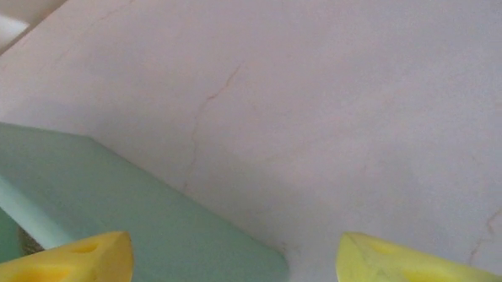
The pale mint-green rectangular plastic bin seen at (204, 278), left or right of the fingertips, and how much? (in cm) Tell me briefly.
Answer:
1.7 centimetres to the left.
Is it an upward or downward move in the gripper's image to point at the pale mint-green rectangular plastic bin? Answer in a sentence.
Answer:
Move the hand down.
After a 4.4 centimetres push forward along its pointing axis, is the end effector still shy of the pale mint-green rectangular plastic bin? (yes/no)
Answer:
yes
